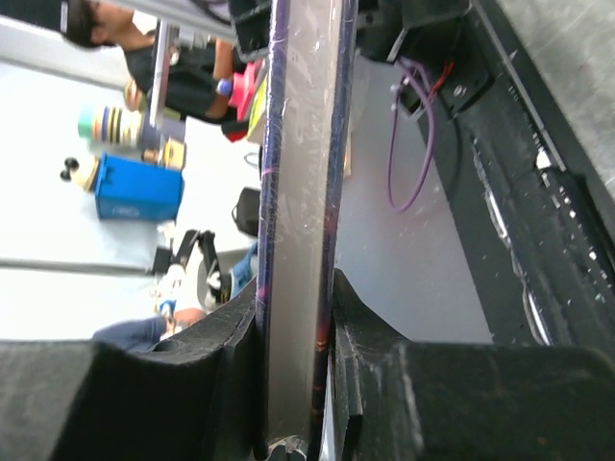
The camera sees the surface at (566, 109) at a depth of 33.1 centimeters.
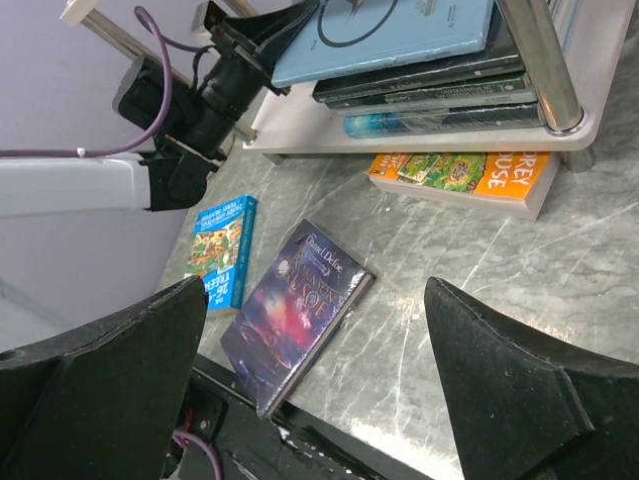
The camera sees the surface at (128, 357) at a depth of 9.4 centimeters.
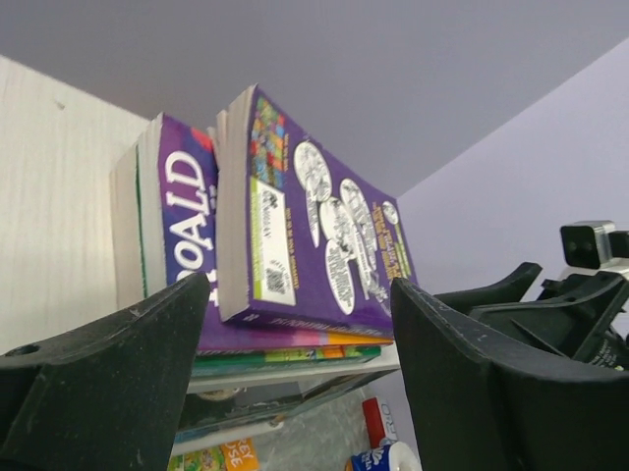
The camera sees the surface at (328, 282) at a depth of 23.4 centimeters.
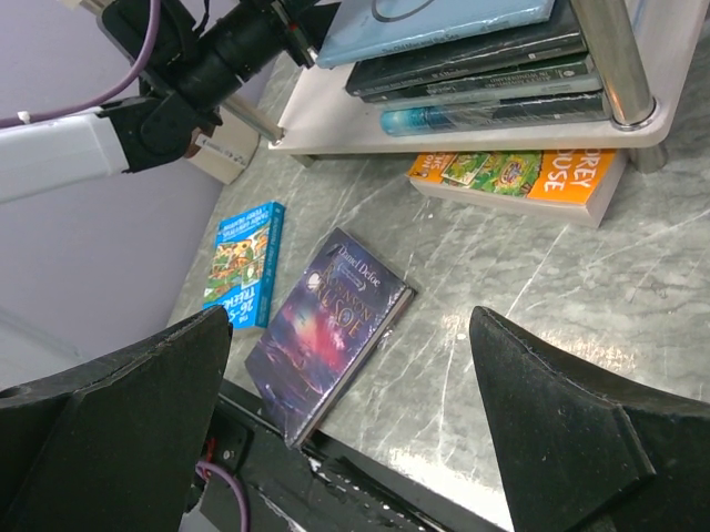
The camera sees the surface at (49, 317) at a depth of 69.3 centimeters.
